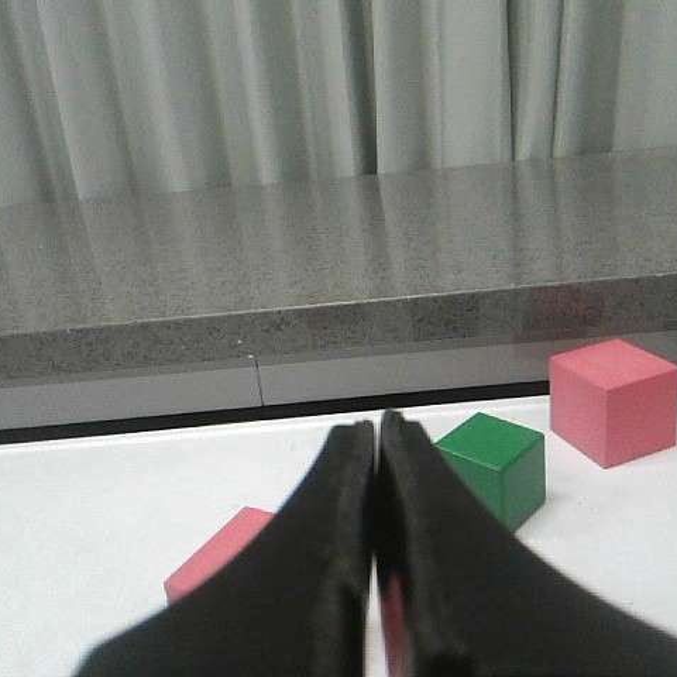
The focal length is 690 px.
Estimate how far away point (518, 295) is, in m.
0.528
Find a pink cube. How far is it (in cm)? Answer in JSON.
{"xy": [614, 391], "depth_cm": 44.3}
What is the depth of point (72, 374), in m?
0.551
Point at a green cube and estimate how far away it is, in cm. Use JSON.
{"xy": [497, 457], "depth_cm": 39.6}
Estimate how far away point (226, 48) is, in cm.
105.5
